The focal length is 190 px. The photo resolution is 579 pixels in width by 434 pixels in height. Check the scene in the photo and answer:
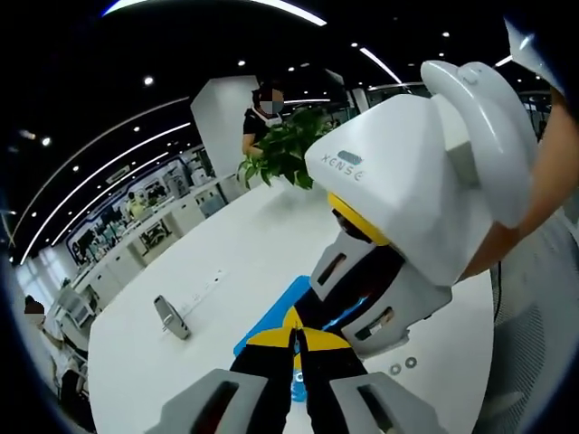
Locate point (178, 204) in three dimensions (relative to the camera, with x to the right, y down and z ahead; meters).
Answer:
(-1.569, -0.379, 2.081)

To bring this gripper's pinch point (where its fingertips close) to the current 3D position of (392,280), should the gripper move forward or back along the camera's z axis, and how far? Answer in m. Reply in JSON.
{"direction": "back", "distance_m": 0.024}

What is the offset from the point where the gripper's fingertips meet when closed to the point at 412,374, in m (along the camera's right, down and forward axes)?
(0.134, 0.115, 0.042)

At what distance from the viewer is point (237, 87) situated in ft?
7.31

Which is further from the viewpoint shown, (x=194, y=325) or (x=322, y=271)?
(x=194, y=325)

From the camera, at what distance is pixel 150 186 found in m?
3.56

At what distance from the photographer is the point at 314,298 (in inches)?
5.06

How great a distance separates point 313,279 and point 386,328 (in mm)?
63

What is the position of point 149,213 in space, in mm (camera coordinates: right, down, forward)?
(-3200, -433, 3110)

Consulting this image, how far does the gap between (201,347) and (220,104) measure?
301.9cm

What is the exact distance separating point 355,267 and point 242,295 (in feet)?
1.09

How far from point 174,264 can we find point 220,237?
0.727ft

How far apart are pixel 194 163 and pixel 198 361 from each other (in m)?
5.23

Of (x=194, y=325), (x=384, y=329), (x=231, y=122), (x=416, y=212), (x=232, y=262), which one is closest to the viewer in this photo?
(x=416, y=212)

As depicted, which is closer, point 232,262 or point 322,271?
point 322,271

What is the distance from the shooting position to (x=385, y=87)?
11.818 ft

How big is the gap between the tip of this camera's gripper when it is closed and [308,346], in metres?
0.03

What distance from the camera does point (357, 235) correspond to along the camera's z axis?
69mm

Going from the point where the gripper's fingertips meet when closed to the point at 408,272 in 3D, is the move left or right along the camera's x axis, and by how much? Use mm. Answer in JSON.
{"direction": "right", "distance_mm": 51}

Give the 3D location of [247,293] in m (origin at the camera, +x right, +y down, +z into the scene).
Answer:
(-0.113, 0.126, 0.382)

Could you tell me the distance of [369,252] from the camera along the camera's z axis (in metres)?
0.11

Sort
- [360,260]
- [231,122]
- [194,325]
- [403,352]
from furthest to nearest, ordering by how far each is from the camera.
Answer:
[231,122] → [194,325] → [403,352] → [360,260]

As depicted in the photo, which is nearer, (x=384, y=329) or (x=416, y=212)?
(x=416, y=212)

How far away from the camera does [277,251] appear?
0.48 m

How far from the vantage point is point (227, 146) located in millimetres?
2649

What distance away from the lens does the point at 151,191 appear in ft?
11.77

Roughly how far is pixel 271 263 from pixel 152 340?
1.243 feet
